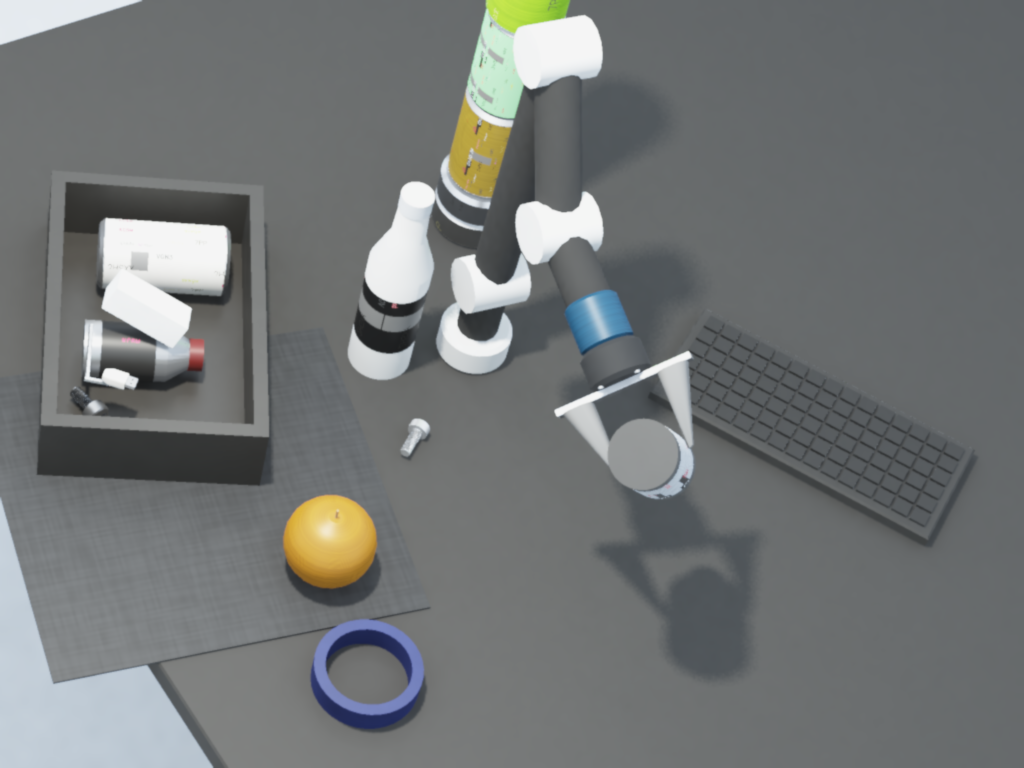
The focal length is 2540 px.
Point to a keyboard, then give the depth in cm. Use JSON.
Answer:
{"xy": [819, 427], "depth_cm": 247.5}

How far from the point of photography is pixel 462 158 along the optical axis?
8.101 ft

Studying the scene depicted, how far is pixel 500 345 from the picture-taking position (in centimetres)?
243.3

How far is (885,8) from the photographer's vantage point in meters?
2.895

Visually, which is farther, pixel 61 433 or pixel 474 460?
pixel 474 460

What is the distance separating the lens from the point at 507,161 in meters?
2.249

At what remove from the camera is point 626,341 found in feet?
7.057

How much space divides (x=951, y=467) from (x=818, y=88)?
52.4 centimetres

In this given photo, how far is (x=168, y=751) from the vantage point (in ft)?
9.703

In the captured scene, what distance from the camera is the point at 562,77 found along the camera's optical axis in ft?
7.027

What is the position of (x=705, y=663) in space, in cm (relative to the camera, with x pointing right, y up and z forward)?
(17.5, -25.2, 229.6)

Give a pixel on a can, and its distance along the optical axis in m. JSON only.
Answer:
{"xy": [165, 255], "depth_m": 2.382}

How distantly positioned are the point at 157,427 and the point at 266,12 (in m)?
0.630

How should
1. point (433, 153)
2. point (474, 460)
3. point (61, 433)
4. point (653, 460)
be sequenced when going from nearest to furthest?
point (653, 460) → point (61, 433) → point (474, 460) → point (433, 153)

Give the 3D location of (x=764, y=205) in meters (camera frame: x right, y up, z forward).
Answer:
(0.265, 0.187, 2.665)

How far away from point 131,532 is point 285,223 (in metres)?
0.407

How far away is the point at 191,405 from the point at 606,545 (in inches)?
15.97

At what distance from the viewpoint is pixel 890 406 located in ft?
8.232

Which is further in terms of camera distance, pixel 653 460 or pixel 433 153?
pixel 433 153
